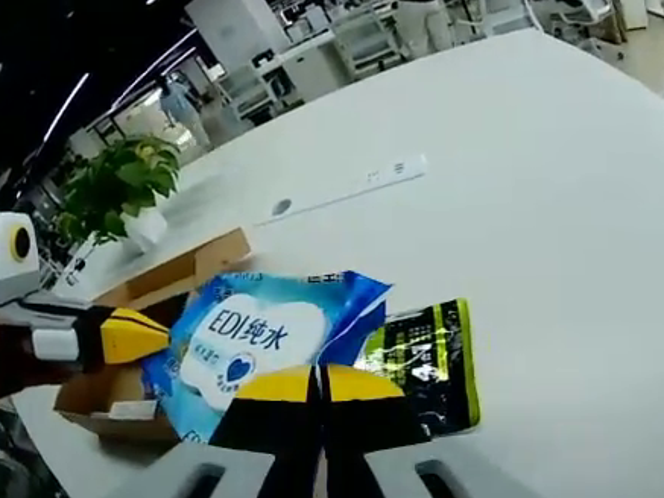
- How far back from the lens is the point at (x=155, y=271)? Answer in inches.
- Approx. 19.8 in.
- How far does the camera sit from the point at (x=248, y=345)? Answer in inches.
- Approx. 6.0 in.
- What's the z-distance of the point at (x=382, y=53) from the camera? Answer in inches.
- Approx. 100.0 in.
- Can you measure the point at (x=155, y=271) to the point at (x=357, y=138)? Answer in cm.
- Approx. 45.0 cm.
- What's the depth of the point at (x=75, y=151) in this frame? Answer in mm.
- Approx. 4600 mm.
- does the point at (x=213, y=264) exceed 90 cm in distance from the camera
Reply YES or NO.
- NO.
